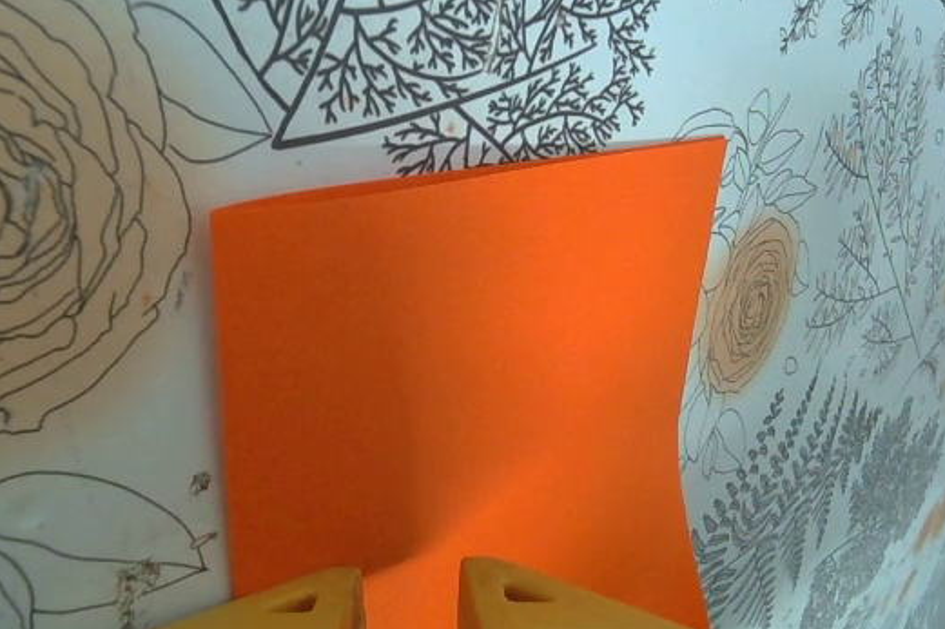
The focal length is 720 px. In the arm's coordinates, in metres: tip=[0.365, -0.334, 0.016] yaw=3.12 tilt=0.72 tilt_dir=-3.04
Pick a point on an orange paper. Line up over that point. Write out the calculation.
Orange paper: at (456, 365)
Where the gripper would land: (389, 579)
Gap right in the image ≈ 0.011 m
Gap up in the image ≈ 0.028 m
Image right, in the arm's axes = (cos(yaw), sin(yaw)) = (cos(3.12), sin(3.12)) = (-1.000, 0.022)
Image up, in the arm's axes = (-sin(yaw), cos(yaw)) = (-0.022, -1.000)
Move = gap right * image right + gap up * image up = 0.011 * (-1.000, 0.022) + 0.028 * (-0.022, -1.000) = (-0.012, -0.028) m
Goal = tip + move = (0.365, -0.334) + (-0.012, -0.028) = (0.353, -0.362) m
Distance to move = sqrt((-0.012)^2 + (-0.028)^2) = 0.030 m
Lined up already (within 0.02 m)? 0.030 >= 0.02, so no
